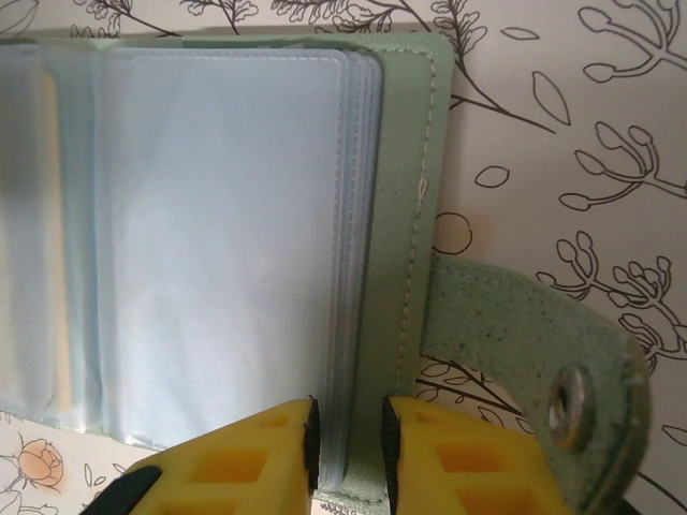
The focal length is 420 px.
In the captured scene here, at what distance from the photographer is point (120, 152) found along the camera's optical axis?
0.094 m

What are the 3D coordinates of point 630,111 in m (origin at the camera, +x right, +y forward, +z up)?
(0.051, 0.074, 0.026)

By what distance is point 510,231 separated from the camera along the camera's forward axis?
82 mm

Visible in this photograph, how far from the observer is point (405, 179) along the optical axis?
0.081 m

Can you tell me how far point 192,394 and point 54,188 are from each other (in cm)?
6.0

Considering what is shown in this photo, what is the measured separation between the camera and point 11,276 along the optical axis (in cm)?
11.1

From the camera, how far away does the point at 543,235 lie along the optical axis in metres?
0.081

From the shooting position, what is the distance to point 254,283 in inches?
3.61

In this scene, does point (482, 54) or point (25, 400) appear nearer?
point (482, 54)

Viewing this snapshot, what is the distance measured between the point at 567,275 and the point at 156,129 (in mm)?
91

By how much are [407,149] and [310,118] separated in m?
0.020

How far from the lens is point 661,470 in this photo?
0.268 feet

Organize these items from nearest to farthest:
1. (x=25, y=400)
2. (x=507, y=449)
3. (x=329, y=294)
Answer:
(x=507, y=449), (x=329, y=294), (x=25, y=400)

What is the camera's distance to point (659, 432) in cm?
8.1

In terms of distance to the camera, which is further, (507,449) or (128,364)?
(128,364)

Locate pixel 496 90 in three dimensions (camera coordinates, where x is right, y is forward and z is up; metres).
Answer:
(0.029, 0.079, 0.032)

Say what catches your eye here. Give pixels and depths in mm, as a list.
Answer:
- metal snap (567,398): 63 mm

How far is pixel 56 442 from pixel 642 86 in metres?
0.176
